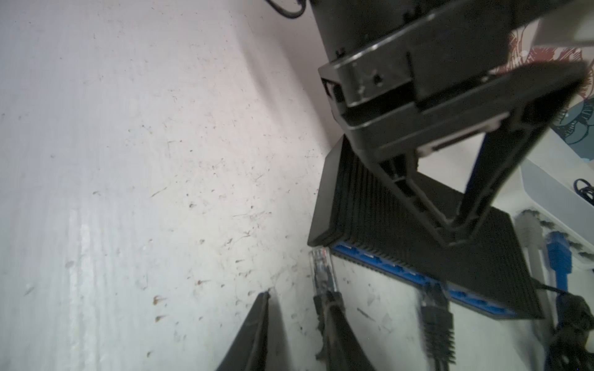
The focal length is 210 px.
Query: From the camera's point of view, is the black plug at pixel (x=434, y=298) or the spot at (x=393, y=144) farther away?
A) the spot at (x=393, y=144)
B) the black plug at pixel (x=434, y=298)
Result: B
